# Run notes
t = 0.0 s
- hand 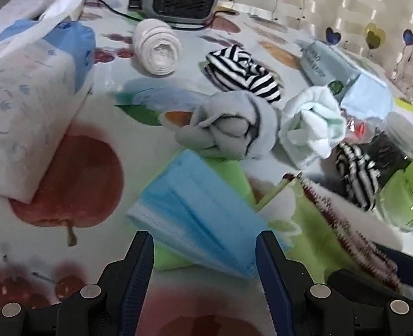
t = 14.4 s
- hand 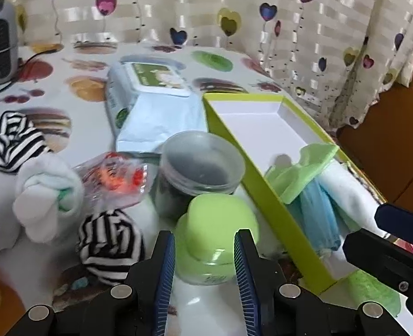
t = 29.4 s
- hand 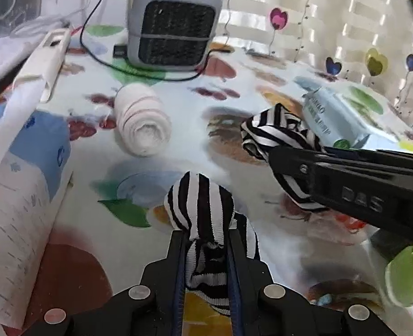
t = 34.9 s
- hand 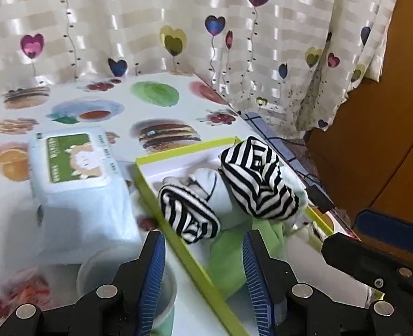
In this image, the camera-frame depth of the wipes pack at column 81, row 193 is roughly 0.21 m.
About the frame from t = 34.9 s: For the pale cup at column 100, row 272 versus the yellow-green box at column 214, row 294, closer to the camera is the pale cup.
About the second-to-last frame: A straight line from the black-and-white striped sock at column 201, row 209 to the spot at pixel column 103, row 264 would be 0.10 m long.
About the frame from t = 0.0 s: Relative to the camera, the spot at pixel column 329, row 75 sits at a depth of 0.32 m.
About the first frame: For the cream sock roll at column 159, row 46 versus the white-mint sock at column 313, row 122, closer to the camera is the white-mint sock.
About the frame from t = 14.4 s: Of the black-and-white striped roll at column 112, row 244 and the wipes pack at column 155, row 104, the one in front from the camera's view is the black-and-white striped roll.
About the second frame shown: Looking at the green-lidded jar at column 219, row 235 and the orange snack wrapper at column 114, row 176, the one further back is the orange snack wrapper.
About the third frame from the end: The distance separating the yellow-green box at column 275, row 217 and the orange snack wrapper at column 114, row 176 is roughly 0.15 m.
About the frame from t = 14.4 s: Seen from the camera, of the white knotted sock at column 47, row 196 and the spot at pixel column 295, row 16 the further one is the spot at pixel column 295, row 16.
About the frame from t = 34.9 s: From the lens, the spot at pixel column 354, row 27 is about 0.68 m away.
